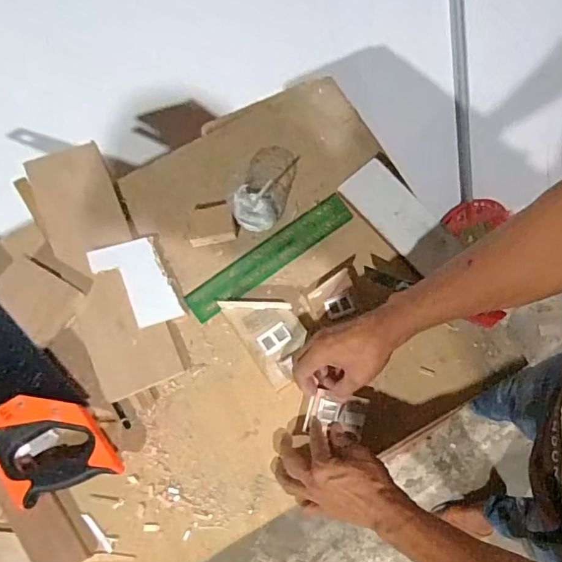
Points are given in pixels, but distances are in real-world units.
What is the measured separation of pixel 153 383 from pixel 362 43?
1265mm

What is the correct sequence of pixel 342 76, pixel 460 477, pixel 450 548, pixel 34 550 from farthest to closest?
1. pixel 342 76
2. pixel 460 477
3. pixel 34 550
4. pixel 450 548

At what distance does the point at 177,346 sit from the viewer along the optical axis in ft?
2.190

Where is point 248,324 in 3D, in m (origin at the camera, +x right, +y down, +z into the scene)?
(-0.038, 0.063, 0.649)

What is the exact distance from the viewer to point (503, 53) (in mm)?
1397

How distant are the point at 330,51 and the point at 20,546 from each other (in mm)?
1483

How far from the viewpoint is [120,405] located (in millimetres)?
643

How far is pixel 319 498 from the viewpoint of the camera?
1.636 feet

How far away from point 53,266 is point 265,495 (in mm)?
439

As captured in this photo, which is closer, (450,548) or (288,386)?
(450,548)

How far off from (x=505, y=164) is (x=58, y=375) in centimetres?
139.4

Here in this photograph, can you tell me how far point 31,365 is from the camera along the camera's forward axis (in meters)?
0.674

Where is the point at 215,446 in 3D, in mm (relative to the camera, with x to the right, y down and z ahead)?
(-82, 214, 602)

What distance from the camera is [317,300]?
0.644 metres

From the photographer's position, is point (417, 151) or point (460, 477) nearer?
point (460, 477)

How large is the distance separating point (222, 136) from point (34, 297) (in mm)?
353

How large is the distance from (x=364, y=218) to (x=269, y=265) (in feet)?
0.498

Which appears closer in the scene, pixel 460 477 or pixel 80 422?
pixel 80 422

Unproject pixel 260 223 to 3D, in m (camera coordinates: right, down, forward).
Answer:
(-0.022, -0.073, 0.719)

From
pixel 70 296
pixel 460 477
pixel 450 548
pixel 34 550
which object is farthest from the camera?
pixel 460 477

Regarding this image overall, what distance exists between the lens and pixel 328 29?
153.6 cm

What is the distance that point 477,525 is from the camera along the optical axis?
1.146 metres

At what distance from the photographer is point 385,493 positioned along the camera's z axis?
1.479 ft
